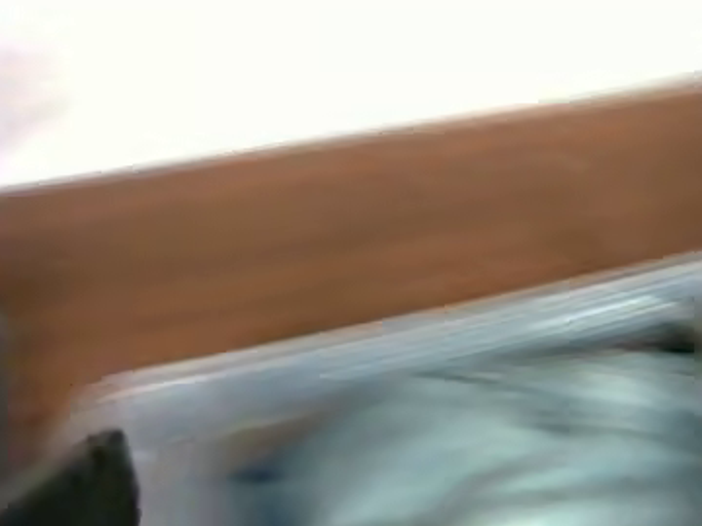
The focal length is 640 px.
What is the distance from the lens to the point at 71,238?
1.411ft

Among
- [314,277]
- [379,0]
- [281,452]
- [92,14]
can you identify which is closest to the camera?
[92,14]

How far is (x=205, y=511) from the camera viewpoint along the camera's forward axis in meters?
0.38

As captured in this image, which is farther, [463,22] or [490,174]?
[490,174]

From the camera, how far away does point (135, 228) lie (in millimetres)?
432

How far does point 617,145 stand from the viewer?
455mm

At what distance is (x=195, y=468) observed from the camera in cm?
38.5

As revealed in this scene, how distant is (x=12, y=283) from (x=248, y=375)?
15.5cm

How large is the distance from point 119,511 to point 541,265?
0.37 m

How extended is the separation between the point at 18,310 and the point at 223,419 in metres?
0.14

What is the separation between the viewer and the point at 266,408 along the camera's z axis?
1.292 feet

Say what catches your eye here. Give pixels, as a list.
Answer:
- pale jeans (502,450)

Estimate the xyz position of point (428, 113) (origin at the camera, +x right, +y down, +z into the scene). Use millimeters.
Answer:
(57, -109, 455)

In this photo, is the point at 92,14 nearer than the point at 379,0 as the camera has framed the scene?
Yes

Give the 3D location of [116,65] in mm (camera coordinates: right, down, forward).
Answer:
(-122, -105, 351)

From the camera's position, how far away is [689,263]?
426 millimetres

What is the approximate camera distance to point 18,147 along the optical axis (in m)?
0.40

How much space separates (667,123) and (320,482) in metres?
0.36
